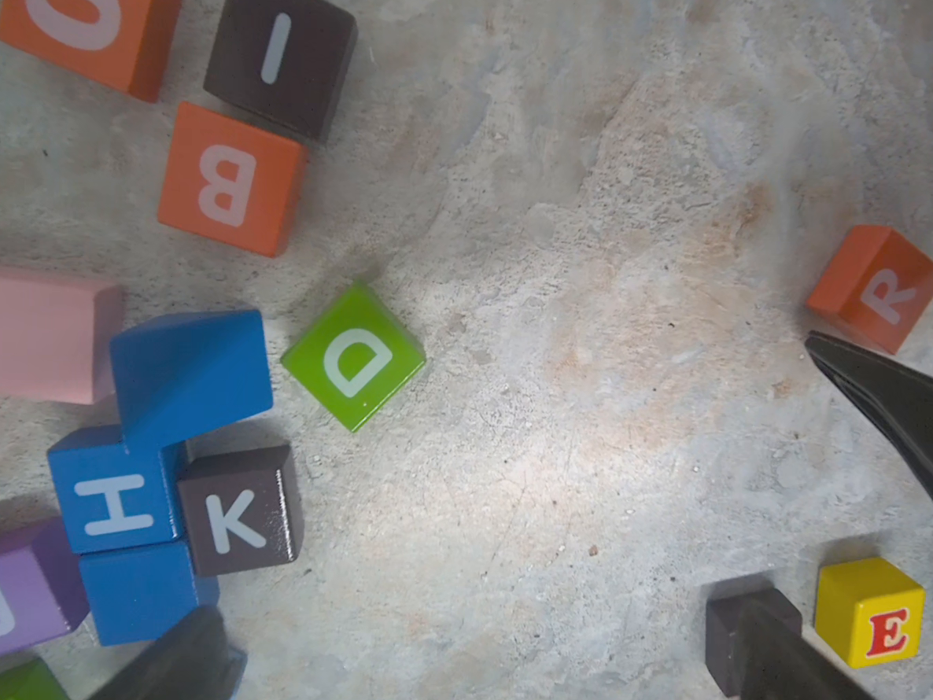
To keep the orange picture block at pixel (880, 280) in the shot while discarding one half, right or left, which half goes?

left

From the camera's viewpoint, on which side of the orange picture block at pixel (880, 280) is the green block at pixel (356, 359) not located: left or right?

right

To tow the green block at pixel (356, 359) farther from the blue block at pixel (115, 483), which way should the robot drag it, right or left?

right

